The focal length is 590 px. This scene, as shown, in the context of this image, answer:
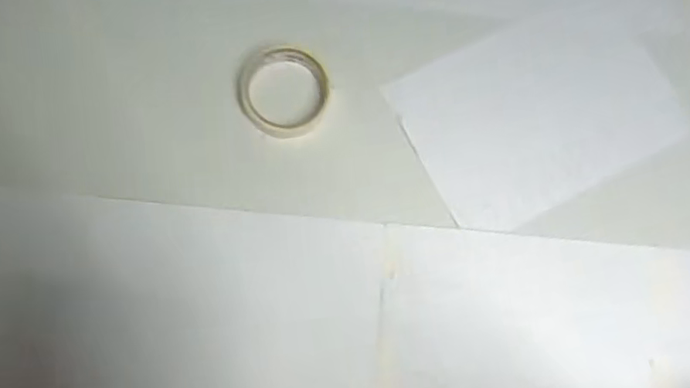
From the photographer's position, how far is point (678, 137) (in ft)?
2.438

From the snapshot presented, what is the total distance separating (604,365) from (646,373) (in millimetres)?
35

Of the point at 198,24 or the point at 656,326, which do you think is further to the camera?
the point at 198,24

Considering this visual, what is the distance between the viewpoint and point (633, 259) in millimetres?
589

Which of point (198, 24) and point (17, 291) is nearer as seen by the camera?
point (17, 291)

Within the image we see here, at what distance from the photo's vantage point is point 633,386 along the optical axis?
1.925ft

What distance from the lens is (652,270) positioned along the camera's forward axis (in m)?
0.588

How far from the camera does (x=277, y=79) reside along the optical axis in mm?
594

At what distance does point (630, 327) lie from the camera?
0.588m

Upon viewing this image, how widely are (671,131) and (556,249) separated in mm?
254

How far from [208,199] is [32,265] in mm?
208

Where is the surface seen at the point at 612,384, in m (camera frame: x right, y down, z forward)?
(0.258, 0.186, 0.593)

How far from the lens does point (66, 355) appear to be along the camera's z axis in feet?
1.922

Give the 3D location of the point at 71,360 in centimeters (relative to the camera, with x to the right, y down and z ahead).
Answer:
(-29.0, 17.6, 58.9)

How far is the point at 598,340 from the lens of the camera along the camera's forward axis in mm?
597

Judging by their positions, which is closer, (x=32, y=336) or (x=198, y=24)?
(x=32, y=336)

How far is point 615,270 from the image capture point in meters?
0.591

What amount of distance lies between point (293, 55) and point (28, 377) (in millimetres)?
422

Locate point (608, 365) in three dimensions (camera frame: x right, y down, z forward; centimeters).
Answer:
(25.5, 16.8, 59.4)

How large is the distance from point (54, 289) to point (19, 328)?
50 millimetres

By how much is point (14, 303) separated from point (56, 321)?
46 mm
